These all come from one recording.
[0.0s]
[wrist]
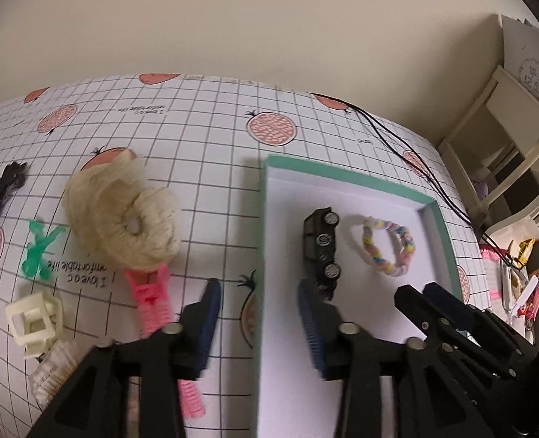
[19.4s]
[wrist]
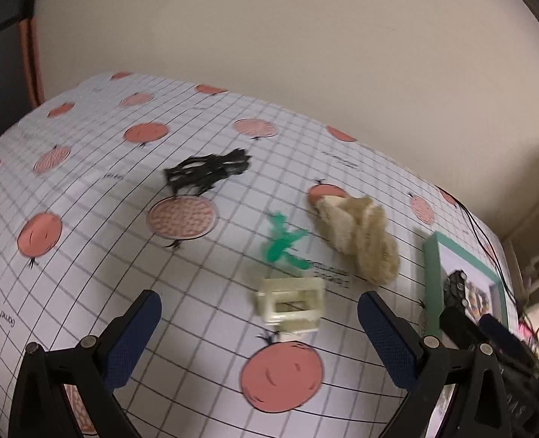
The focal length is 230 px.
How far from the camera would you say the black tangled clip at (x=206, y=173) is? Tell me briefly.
Approximately 24.6 cm.
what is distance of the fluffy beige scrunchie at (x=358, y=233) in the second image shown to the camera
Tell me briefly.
Looks like 21.9 cm.
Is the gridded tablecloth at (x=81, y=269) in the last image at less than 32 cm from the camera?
yes
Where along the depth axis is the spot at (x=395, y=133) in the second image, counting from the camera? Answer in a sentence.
It's about 42.4 cm away.
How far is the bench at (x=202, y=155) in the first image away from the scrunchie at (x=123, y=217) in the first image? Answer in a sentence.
They're about 11.4 cm apart.
